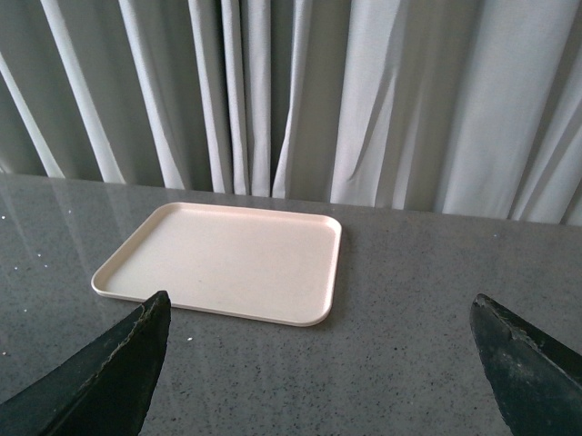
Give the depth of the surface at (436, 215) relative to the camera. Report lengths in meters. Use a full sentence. The distance between the lens and the surface at (436, 215) is 0.602 meters.
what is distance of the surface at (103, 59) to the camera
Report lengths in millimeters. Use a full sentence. The estimated depth of the surface at (103, 59) from the camera is 598 millimeters.
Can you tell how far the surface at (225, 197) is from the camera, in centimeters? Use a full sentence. The surface at (225, 197) sits 66.1 centimeters from the camera.
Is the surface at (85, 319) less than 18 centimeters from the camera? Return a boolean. false
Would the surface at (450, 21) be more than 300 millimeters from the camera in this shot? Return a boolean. true
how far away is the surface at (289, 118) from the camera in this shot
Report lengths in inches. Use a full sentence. The surface at (289, 118) has a depth from the camera of 21.6 inches.
